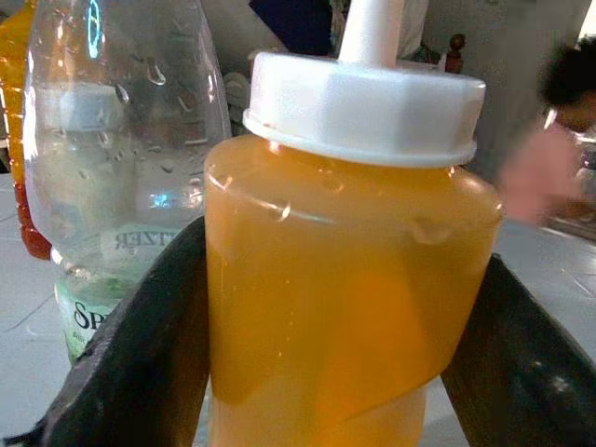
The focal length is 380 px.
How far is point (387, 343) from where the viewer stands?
6.1 centimetres

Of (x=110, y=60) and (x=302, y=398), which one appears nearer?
(x=302, y=398)

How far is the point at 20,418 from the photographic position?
0.567 feet

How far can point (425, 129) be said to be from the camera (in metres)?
0.055

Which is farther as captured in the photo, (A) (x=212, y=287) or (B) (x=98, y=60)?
(B) (x=98, y=60)

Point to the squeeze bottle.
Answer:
(349,280)

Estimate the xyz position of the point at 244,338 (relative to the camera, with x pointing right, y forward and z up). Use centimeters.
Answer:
(-0.9, 6.5, -2.0)

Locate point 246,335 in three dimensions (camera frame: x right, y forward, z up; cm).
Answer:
(-0.9, 6.4, -2.0)

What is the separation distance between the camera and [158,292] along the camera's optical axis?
61 mm

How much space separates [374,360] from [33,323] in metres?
0.244

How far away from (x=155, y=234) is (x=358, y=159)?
74 mm

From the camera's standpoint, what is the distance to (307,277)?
0.057m

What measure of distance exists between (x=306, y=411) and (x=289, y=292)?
2.4 cm

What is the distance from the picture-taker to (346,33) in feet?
0.200

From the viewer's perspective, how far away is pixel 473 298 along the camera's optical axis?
66 mm

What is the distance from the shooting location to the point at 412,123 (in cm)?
5.4
